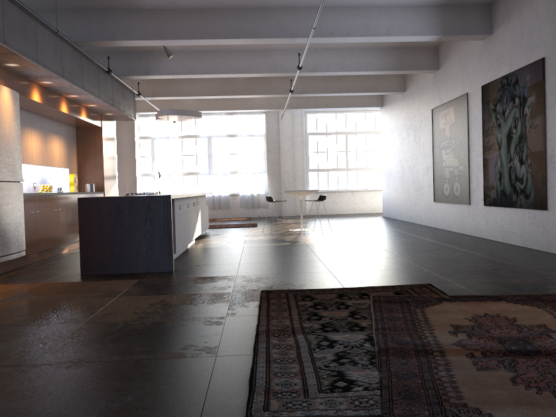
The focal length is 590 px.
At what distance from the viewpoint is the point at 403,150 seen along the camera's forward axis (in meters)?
16.0

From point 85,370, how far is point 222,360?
77 centimetres

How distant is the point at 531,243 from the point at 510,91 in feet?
7.94

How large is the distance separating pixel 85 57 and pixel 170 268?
4572 mm

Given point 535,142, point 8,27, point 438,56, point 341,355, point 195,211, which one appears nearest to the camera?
point 341,355

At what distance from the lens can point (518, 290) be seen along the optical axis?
5305mm

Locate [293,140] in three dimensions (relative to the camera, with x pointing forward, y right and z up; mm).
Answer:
(21087, 561, 2431)

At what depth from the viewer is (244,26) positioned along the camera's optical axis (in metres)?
9.61

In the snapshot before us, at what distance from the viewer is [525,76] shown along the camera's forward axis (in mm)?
8568

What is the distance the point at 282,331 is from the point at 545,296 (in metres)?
2.41

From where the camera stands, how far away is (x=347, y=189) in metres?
21.5

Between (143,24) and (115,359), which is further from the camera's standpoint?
(143,24)

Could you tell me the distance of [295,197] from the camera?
21159 mm

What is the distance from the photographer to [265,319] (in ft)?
14.5

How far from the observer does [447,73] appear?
12.1m

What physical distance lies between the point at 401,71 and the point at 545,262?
6.76m

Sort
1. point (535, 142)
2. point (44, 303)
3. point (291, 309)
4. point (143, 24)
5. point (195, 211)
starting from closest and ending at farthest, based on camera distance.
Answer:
1. point (291, 309)
2. point (44, 303)
3. point (535, 142)
4. point (143, 24)
5. point (195, 211)

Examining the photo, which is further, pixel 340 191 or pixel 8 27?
pixel 340 191

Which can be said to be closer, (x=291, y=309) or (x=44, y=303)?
(x=291, y=309)

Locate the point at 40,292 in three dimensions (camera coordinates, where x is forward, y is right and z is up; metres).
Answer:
(6.12, -2.44, -0.87)

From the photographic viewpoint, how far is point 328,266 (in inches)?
291

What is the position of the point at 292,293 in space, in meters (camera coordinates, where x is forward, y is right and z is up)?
(5.47, 0.13, -0.79)

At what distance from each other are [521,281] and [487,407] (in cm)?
365
